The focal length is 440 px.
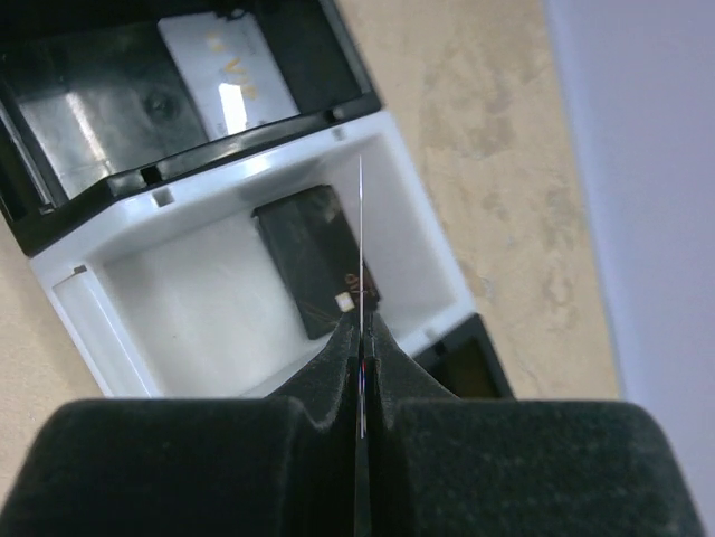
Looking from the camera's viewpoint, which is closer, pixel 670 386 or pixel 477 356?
pixel 477 356

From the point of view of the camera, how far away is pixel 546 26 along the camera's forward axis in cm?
43.0

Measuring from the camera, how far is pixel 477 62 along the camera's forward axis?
380 mm

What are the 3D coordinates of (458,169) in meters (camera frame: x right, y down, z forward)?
(0.076, -0.085, 0.356)

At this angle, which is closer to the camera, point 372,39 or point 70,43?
point 70,43

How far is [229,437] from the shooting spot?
0.107 feet

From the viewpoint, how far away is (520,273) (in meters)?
0.374

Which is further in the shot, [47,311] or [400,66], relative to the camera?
[400,66]

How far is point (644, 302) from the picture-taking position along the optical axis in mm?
412

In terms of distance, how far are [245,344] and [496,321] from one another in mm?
202

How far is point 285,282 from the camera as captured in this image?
0.273m

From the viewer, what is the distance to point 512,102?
1.295ft

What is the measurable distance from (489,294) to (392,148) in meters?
0.173

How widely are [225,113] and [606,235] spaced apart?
1.204ft

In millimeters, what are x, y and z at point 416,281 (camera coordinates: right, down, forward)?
(30, 4, 257)

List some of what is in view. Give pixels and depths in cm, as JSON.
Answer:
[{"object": "pale card", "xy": [226, 69], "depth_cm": 26.7}, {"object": "black card", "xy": [315, 261], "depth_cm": 28.1}, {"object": "thin card", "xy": [360, 239], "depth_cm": 29.0}]

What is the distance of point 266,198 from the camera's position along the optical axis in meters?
0.257

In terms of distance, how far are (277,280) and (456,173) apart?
174 mm
